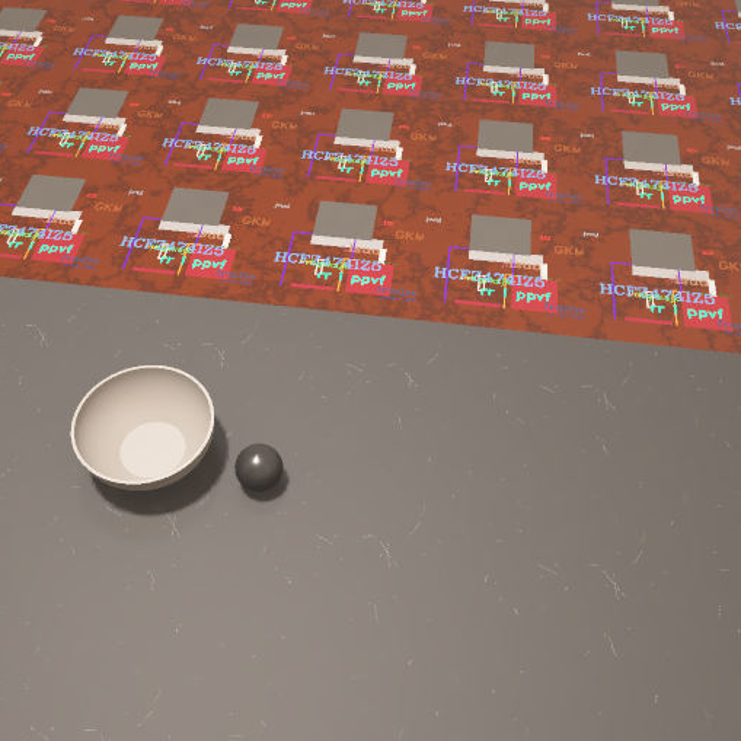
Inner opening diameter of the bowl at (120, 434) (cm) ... 11.1
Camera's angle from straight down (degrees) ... 37
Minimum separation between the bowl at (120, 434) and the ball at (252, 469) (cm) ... 2.4
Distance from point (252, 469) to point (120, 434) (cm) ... 13.4
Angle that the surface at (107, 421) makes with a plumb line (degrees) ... 41
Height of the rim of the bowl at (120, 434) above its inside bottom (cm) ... 4.3
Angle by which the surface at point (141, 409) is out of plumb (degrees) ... 49
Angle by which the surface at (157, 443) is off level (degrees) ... 0
